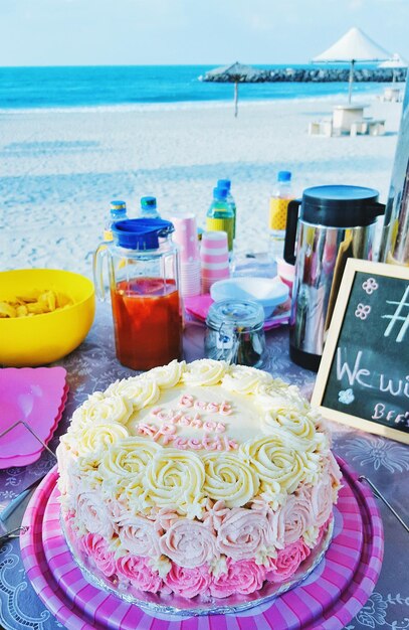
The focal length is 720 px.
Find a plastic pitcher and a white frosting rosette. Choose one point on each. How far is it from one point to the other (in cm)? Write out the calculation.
Plastic pitcher: pixel (142, 291), depth ≈ 110.2 cm
White frosting rosette: pixel (279, 463), depth ≈ 76.1 cm
Offset across the image ≈ 25.9 cm
Depth offset = 110.2 - 76.1 = 34.1 cm
Distance = sqrt(offset across the image^2 + depth offset^2) = sqrt(25.9^2 + 34.1^2) = 42.8 cm
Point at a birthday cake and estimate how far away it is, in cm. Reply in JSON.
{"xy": [196, 480], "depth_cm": 73.4}
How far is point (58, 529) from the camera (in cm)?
79.2
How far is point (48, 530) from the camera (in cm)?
79.0
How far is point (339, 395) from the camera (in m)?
1.00
